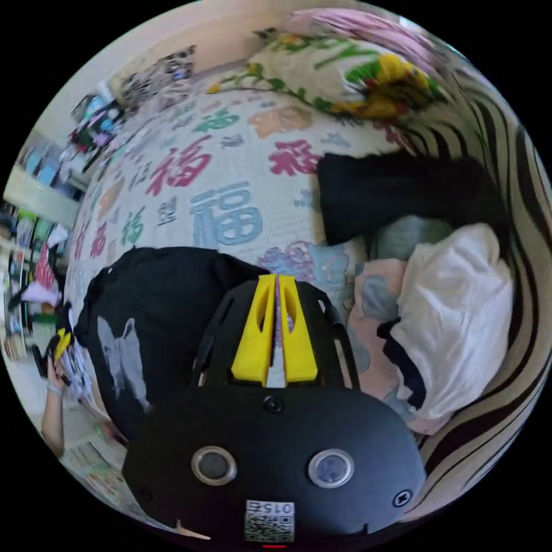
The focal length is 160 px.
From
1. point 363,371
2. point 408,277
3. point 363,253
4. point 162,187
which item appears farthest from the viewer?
point 162,187

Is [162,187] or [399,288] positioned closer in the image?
[399,288]

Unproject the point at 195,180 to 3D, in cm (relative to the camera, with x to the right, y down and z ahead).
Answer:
(-19.2, -22.9, 30.6)

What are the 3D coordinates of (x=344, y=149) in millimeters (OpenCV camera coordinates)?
(158, -309, 292)

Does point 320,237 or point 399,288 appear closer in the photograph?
point 399,288

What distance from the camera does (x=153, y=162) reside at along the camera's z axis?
1.130 feet

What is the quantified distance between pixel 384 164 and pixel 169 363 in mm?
580

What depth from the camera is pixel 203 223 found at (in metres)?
0.285

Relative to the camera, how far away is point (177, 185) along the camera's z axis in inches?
12.19

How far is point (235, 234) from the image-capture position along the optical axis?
10.84 inches

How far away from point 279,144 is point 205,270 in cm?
33.4

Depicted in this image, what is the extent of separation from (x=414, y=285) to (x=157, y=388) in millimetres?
476

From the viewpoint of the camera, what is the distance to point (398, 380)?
0.142 m

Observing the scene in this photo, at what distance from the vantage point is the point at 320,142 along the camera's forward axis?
0.300 m

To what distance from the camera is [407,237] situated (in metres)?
0.176

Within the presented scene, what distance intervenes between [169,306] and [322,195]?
13.60 inches

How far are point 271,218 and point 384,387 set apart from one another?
31.6cm

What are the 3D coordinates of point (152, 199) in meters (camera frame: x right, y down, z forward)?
(-0.324, -0.207, 0.313)

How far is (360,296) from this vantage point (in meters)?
0.211

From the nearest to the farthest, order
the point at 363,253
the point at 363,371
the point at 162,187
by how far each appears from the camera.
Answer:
the point at 363,371 < the point at 363,253 < the point at 162,187

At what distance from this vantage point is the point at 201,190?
0.299 meters

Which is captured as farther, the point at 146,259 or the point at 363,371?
the point at 146,259

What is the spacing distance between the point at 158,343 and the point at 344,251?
1.300 ft
